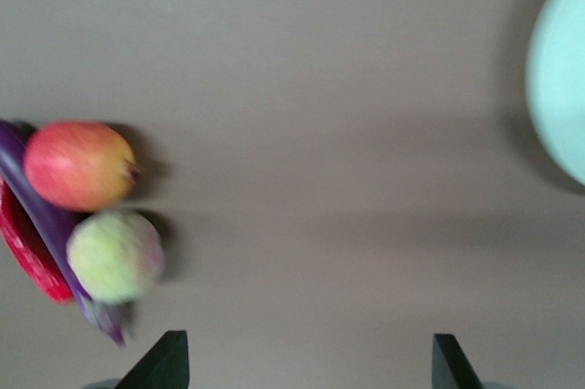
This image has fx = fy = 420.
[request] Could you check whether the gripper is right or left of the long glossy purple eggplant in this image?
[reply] right
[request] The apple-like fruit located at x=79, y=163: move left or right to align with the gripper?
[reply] right
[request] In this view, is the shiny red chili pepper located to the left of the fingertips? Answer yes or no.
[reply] Yes
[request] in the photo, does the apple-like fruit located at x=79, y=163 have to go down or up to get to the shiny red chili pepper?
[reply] down
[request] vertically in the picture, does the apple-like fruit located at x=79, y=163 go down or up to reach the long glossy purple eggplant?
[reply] down
